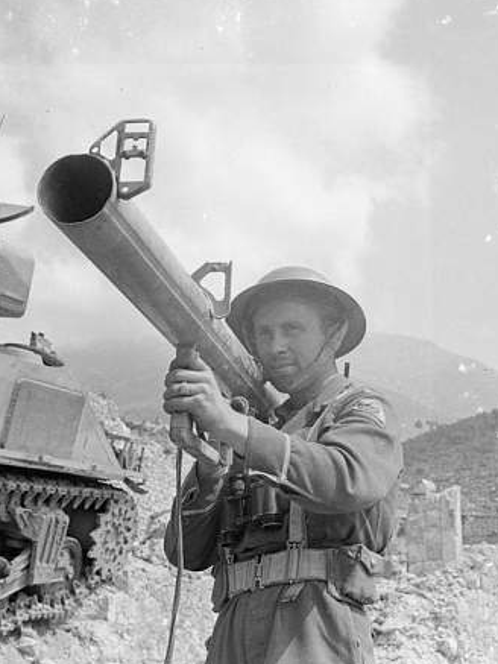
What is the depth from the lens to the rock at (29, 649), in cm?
778.9
